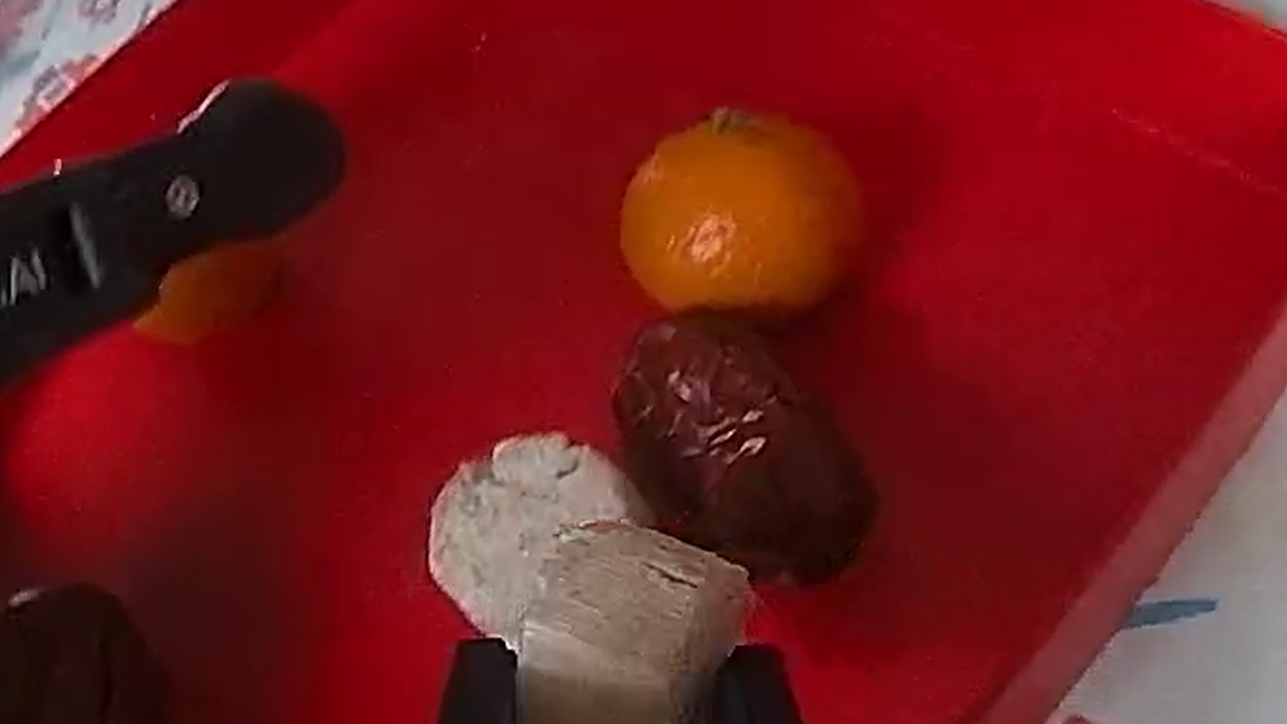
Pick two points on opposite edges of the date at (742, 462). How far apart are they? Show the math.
Actual size ≈ 4.2 cm
Edges: (629, 349), (846, 566)
Apparent size = √((846 − 629)² + (566 − 349)²) = 307 px
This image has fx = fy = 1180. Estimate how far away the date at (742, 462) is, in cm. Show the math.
Depth = focal length × actual size ÷ apparent size = 1180 × 4.2 ÷ 307 = 16.1 cm
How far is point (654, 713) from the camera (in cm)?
11.1
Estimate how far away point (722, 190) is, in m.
0.167
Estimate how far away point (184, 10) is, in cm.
25.5
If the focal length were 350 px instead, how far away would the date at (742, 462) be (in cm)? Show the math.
Depth = focal length × actual size ÷ apparent size = 350 × 4.2 ÷ 307 = 4.8 cm
